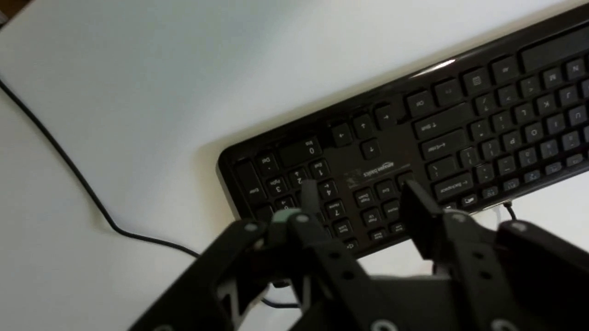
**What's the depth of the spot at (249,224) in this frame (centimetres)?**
11.9 cm

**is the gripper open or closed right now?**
it looks open, with a gap between the dark fingers at the bottom.

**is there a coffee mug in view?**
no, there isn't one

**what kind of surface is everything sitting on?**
it's all on a smooth, plain white surface, like a tabletop.

